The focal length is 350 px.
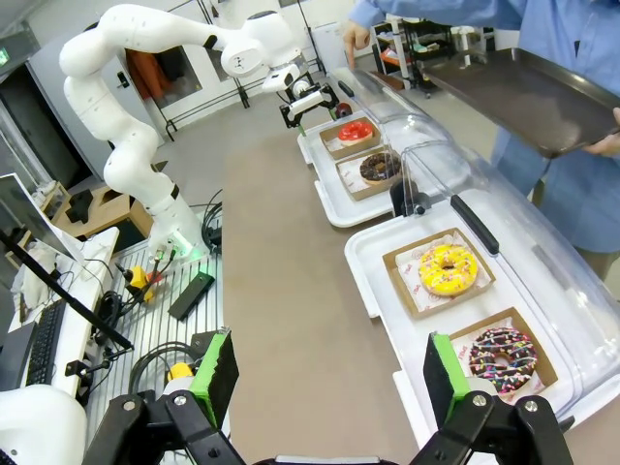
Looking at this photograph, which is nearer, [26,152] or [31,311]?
[31,311]

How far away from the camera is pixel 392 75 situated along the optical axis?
345.4 cm

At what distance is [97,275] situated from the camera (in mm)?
1014

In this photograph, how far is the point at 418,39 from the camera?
2.785m

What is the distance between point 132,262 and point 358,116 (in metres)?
0.902

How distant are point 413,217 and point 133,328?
801mm

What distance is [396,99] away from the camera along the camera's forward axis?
25.17 inches

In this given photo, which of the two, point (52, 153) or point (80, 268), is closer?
point (80, 268)

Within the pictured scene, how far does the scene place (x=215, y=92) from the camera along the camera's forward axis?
3997 millimetres

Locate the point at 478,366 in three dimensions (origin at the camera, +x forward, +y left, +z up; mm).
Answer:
(390, -211, -158)

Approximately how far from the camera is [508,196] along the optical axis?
1.359 feet

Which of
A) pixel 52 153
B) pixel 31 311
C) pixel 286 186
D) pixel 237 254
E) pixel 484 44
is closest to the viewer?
pixel 237 254

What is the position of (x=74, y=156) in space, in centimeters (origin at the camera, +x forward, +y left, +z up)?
(409.2, 334.7, 119.4)

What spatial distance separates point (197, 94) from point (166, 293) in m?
3.729

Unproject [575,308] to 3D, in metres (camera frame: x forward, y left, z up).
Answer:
(0.377, -0.361, -0.092)

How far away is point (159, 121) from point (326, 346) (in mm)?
4249

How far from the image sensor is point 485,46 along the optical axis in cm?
284.8

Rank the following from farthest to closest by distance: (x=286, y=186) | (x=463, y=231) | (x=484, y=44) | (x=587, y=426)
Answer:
(x=484, y=44) → (x=286, y=186) → (x=463, y=231) → (x=587, y=426)

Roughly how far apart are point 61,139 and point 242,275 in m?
4.818

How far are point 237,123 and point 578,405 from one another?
3.758 m

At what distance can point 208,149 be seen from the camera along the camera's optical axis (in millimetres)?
3352

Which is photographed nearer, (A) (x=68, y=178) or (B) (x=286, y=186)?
(B) (x=286, y=186)

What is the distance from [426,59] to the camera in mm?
2829
